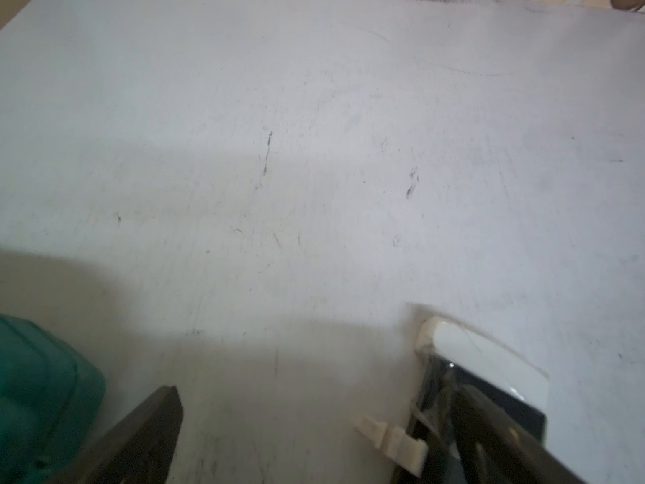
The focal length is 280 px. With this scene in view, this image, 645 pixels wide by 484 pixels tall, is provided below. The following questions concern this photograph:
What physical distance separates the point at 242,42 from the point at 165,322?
224mm

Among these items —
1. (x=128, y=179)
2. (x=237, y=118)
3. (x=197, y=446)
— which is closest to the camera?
(x=197, y=446)

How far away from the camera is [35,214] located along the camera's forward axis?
144mm

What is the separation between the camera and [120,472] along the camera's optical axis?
0.219ft

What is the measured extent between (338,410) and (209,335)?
2.50 inches

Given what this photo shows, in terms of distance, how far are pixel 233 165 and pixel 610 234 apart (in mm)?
228

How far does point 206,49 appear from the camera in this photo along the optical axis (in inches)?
9.05

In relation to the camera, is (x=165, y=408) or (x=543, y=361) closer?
(x=165, y=408)

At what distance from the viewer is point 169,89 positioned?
0.201m

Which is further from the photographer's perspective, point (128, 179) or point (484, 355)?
point (128, 179)

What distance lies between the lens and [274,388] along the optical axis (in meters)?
0.117

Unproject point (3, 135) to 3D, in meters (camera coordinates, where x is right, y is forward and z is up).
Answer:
(-0.197, 0.168, 0.061)

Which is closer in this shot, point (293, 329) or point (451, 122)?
point (293, 329)

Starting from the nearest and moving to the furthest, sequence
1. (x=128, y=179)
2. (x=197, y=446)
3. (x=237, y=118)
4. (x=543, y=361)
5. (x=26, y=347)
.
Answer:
(x=26, y=347) < (x=197, y=446) < (x=543, y=361) < (x=128, y=179) < (x=237, y=118)

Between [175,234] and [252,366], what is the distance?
0.248 ft

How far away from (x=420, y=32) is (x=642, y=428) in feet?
0.996

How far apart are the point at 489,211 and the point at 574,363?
81 millimetres

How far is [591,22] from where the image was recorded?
0.307 metres

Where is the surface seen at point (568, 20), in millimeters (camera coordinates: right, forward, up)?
(264, 307, 223)

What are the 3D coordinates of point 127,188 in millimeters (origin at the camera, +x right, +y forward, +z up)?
(-111, 156, 28)

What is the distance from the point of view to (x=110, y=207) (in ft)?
0.491

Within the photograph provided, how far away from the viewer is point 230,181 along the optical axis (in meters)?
0.165

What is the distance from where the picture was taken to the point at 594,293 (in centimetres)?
14.9
